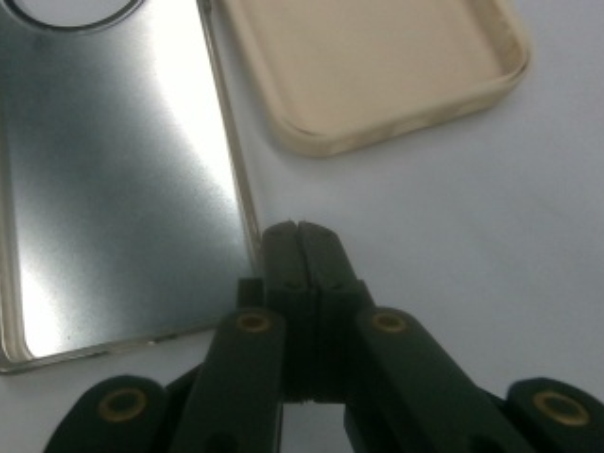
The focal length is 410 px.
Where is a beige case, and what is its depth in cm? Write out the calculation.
Location: (378, 67)
Edge pixels: (251, 78), (520, 78)
Span in pixels = 520 - 251 = 269 px
Physical span ≈ 7.9 cm
Depth = focal length · physical span / span in pixels = 410 · 7.9 / 269 = 12.0 cm
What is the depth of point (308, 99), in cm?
12.7
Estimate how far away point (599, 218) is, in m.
0.118
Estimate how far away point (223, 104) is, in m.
0.128
